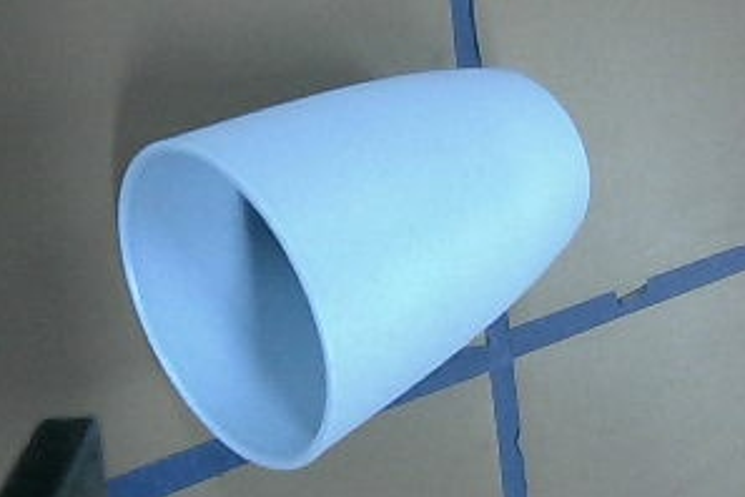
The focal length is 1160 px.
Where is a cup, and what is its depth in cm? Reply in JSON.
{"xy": [317, 244], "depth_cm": 22.0}
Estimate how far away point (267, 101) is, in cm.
29.5
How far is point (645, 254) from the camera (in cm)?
38.3
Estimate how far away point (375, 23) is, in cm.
31.6
